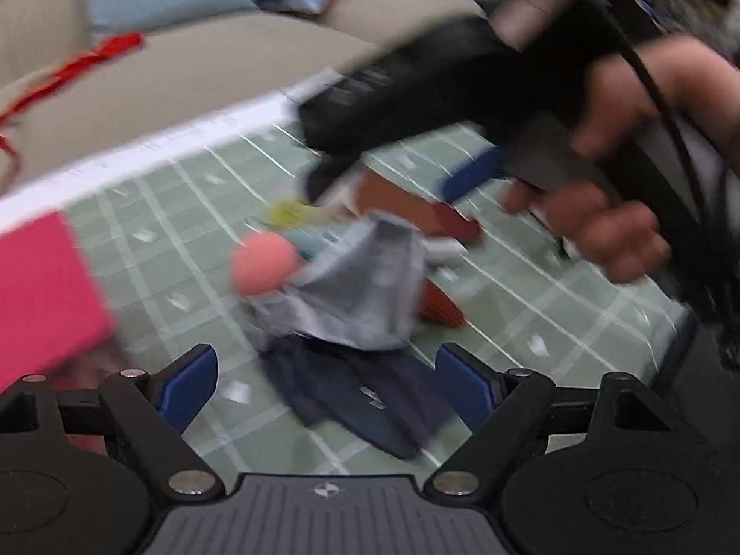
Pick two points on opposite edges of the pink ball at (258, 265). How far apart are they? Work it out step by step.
Actual size ≈ 5.1 cm
Opposite edges: (234, 288), (288, 239)
Size in the image = sqrt((288 - 234)^2 + (288 - 239)^2) = 73 px
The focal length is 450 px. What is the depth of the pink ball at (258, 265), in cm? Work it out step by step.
Distance = focal length * actual size / size in the image = 450 * 5.1 / 73 = 31.4 cm
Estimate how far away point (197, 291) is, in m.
0.339
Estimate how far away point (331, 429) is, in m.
0.251
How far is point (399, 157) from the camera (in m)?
0.485
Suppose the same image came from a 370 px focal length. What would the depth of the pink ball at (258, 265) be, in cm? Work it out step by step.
Distance = focal length * actual size / size in the image = 370 * 5.1 / 73 = 25.8 cm
